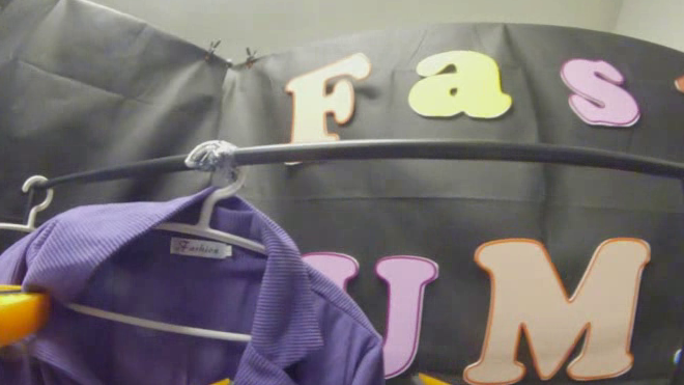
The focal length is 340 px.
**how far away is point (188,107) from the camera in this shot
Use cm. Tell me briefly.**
The image puts point (188,107) at a depth of 88.4 cm.

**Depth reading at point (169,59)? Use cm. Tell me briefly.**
Along the camera's viewing axis, point (169,59) is 85.6 cm out.

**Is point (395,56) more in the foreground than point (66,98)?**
no

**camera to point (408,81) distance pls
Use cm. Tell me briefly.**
The camera is separated from point (408,81) by 78.0 cm.

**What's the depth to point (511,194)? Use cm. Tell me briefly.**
From the lens, point (511,194) is about 57.2 cm away.

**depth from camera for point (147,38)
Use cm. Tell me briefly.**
The camera is separated from point (147,38) by 78.8 cm.

